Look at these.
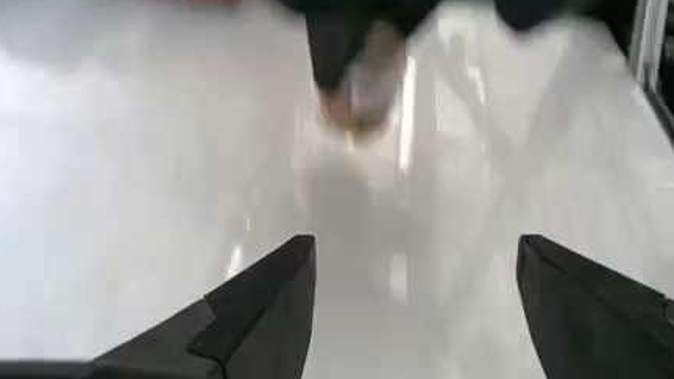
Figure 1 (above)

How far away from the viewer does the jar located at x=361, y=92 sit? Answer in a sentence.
The jar located at x=361, y=92 lies at roughly 26.4 centimeters from the camera.
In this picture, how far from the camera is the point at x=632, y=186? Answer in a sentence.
As far as I can tell, the point at x=632, y=186 is 33.2 centimeters from the camera.
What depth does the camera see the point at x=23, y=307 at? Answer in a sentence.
The point at x=23, y=307 lies at roughly 22.4 centimeters from the camera.
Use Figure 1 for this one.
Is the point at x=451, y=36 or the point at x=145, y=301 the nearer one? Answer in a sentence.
Comparing how far the point at x=451, y=36 and the point at x=145, y=301 are from the camera, the nearer is the point at x=145, y=301.
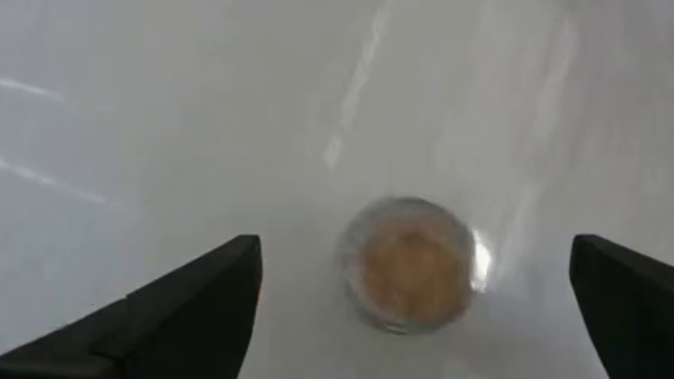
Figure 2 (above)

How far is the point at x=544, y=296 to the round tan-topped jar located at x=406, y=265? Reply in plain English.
Straight-line distance, the point at x=544, y=296 to the round tan-topped jar located at x=406, y=265: 7.5 centimeters.
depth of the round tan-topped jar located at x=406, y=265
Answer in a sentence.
As far as I can tell, the round tan-topped jar located at x=406, y=265 is 14.2 centimeters from the camera.
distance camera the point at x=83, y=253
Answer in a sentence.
Along the camera's viewing axis, the point at x=83, y=253 is 20.4 centimeters out.
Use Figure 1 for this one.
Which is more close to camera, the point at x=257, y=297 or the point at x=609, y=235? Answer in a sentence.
Comparing the point at x=257, y=297 and the point at x=609, y=235, the smaller distance from the camera belongs to the point at x=257, y=297.
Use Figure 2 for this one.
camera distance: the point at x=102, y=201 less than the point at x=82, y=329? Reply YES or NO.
NO
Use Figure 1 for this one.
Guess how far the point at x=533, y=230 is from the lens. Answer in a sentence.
Along the camera's viewing axis, the point at x=533, y=230 is 29.2 centimeters out.
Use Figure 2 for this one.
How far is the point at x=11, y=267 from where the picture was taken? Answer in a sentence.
The distance between the lens and the point at x=11, y=267 is 20.5 centimeters.
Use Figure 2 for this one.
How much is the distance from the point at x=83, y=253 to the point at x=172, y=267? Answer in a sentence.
Taking depth into account, the point at x=83, y=253 and the point at x=172, y=267 are 3.6 centimeters apart.
